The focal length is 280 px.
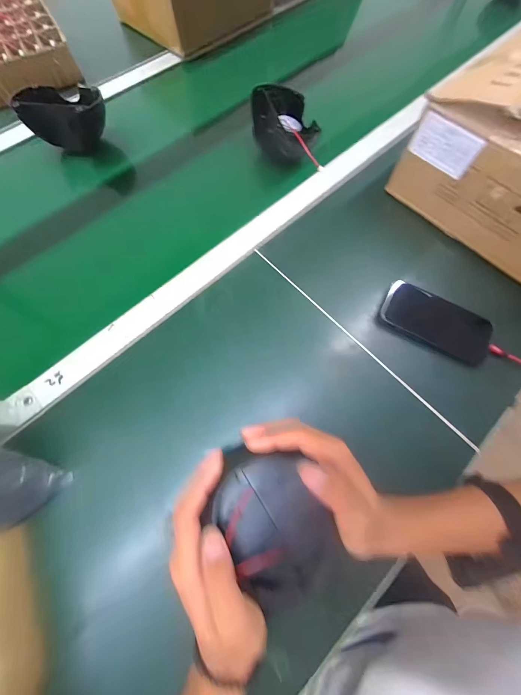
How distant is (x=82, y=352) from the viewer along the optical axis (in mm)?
362

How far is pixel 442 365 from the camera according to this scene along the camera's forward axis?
0.378 m

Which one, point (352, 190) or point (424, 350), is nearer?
point (424, 350)

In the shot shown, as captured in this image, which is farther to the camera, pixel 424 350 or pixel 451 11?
pixel 451 11

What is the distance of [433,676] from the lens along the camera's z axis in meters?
0.258

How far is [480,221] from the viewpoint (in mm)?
385

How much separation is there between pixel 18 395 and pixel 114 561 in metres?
0.243

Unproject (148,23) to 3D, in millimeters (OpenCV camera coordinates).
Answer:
(-233, -671, 570)

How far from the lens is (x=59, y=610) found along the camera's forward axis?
29.4 centimetres

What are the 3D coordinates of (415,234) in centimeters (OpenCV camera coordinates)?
(24.9, -18.1, 44.2)

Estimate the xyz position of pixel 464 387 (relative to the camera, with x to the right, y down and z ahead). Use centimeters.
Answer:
(27.4, 5.4, 37.0)

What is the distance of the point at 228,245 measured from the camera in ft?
1.368

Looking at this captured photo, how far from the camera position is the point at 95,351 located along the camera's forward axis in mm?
361

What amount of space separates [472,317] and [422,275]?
106 millimetres

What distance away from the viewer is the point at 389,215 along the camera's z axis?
1.478 ft

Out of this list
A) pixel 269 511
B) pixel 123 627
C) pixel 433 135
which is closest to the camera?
pixel 269 511

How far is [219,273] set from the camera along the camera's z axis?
1.316 ft

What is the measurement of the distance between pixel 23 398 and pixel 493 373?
1.969 ft

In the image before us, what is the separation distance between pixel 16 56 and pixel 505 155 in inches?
31.43

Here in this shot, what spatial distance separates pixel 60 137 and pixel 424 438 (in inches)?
28.49

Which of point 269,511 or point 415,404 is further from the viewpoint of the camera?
point 415,404

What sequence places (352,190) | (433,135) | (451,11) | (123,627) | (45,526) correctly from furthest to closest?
(451,11) > (352,190) > (433,135) > (123,627) > (45,526)

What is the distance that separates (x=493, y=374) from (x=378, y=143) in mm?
406
